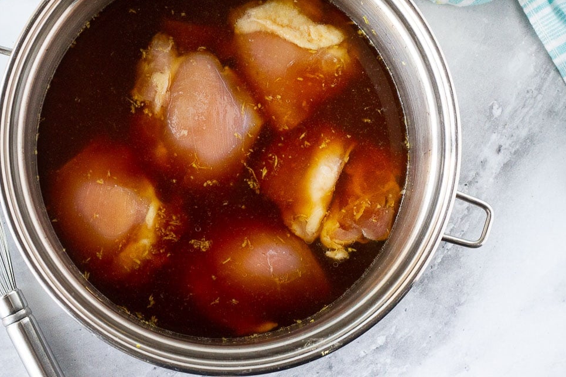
Question: Estimate the real-world distance between the raw chicken thigh at 194,112 and the point at 280,297. I need it in centimetres. Reply in plain English.
Answer: Looks like 12.9 cm.

Question: How much is the distance from the point at 150,33 to the point at 138,70? I need it in centimetres. Reply in plain English.
Answer: Looks like 2.5 cm.

Question: Give me the range from the camera to the raw chicken thigh at 194,112. I need it in centimetres. Reply in plain English.
Answer: Its depth is about 45.0 cm.

Question: Can you tell if the point at 280,297 is more than 90 cm away from the camera?
Answer: No

Question: what is distance of the point at 215,176 to the camera
I need it in centimetres. Reply in plain English.
Answer: 45.4 cm, roughly.

Question: Need depth of the point at 138,70 from the camera. I need it in centimetres. Reply in plain English.
Answer: 45.2 cm or so.

Question: Depth of the point at 150,33 from the viewer? I need it in centimetres. Reply in plain English.
Answer: Depth: 45.5 cm.

